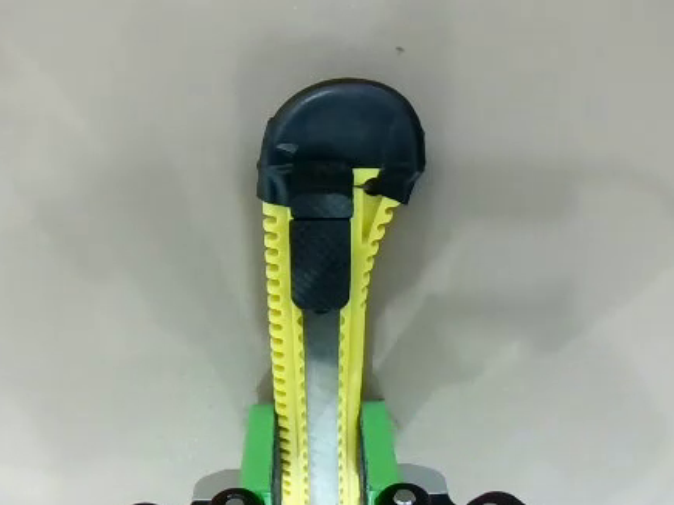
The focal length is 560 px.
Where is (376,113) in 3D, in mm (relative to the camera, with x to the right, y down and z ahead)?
(8, -28, 112)

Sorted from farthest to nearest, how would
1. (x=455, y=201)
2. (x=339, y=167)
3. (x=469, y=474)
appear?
1. (x=469, y=474)
2. (x=455, y=201)
3. (x=339, y=167)

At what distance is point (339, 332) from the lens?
0.125 m

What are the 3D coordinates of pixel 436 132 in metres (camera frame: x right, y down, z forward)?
(0.023, -0.028, 0.128)

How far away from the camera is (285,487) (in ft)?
0.457

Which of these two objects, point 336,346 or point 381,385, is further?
point 381,385

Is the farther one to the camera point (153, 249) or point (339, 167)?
point (153, 249)

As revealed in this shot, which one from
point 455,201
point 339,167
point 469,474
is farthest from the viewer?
point 469,474

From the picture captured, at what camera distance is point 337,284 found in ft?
0.387

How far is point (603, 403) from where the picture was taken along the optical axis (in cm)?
14.9

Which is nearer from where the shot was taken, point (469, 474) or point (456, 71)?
point (456, 71)

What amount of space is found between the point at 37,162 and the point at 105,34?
40 millimetres

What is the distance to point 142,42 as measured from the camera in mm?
125

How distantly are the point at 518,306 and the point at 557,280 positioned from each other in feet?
0.040

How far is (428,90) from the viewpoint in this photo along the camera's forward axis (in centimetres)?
12.5

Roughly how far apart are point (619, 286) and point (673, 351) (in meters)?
0.031

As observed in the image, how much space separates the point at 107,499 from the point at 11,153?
123 millimetres

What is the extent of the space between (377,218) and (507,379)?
6.6cm

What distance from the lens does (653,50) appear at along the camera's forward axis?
0.117 meters

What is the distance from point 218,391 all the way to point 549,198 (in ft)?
0.342

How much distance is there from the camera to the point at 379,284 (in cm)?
14.1

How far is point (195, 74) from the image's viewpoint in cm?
12.7

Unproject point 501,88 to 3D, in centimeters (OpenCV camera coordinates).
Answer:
(3.8, -3.8, 12.4)
